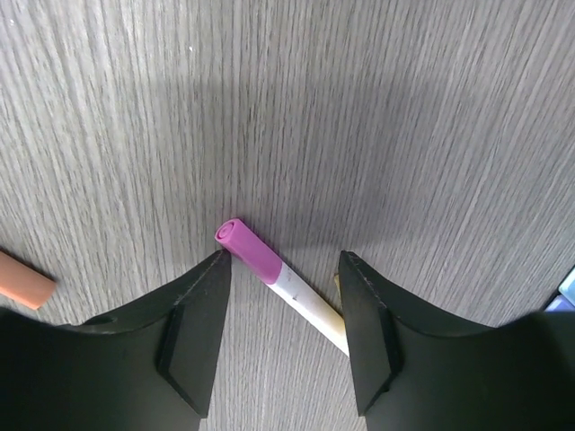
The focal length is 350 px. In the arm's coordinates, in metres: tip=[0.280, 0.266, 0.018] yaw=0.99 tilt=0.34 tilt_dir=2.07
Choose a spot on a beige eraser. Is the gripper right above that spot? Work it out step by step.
Beige eraser: at (22, 285)
Where the gripper would land: (281, 253)
Error right in the image: about -0.102 m
Error up in the image: about -0.001 m
Image right, in the arm's axes = (cos(yaw), sin(yaw)) = (cos(0.99), sin(0.99)) = (0.549, 0.836)
Image up, in the arm's axes = (-sin(yaw), cos(yaw)) = (-0.836, 0.549)
Move = error right * image right + error up * image up = -0.102 * (0.549, 0.836) + (-0.001) * (-0.836, 0.549) = (-0.055, -0.086) m
Goal = tip + move = (0.280, 0.266) + (-0.055, -0.086) = (0.225, 0.180) m
Length of the move = sqrt((-0.055)^2 + (-0.086)^2) = 0.102 m
Lined up (within 0.02 m)? 0.102 >= 0.02, so no
